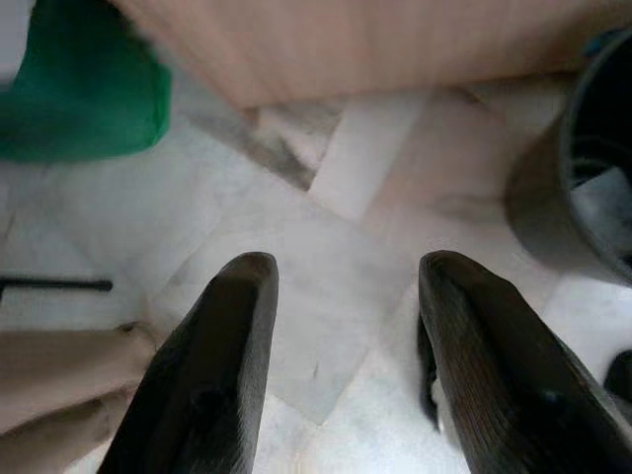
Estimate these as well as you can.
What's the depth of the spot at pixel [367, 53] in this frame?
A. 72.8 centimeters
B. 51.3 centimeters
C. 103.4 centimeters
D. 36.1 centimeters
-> B
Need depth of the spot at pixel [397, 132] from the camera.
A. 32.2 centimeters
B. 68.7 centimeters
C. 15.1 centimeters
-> B
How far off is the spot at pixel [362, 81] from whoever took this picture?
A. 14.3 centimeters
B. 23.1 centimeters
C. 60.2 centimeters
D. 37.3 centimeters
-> C
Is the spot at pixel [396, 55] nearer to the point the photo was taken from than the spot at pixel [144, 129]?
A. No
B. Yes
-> B
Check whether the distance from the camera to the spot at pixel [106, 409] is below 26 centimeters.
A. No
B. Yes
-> A
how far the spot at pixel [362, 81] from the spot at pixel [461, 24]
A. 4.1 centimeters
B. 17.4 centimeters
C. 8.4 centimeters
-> B
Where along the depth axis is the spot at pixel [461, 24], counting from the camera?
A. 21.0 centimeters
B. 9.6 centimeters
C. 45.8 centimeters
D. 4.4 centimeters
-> C
